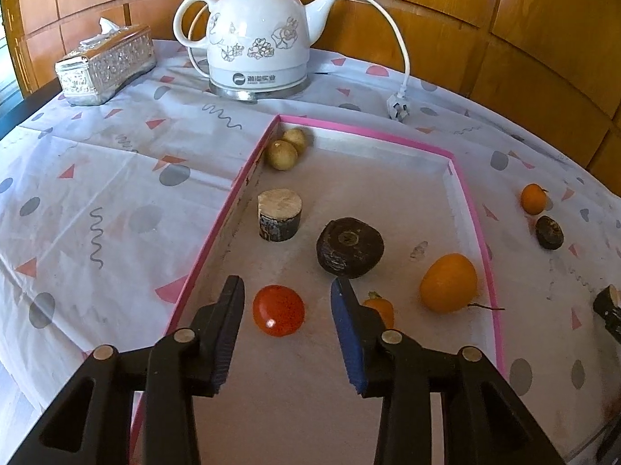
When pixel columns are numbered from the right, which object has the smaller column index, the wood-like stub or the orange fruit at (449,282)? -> The orange fruit
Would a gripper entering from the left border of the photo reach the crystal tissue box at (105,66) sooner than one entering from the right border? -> Yes
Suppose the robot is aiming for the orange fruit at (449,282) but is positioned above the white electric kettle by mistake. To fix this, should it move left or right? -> Right
